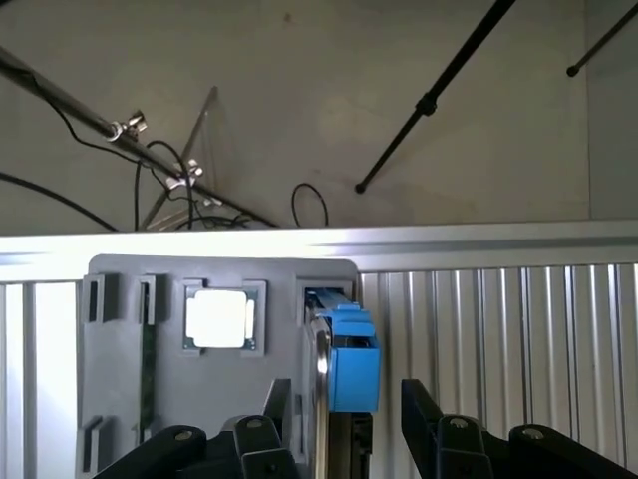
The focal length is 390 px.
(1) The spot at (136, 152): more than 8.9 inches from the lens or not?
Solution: Yes
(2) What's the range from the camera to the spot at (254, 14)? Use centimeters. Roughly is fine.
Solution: About 119 centimeters
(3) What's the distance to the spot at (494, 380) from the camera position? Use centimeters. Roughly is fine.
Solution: About 32 centimeters
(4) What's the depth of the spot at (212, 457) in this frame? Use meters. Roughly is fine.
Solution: About 0.09 meters
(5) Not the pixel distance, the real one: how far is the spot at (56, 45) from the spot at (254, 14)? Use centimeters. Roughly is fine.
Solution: About 60 centimeters
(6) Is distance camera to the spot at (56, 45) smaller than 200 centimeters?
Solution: Yes
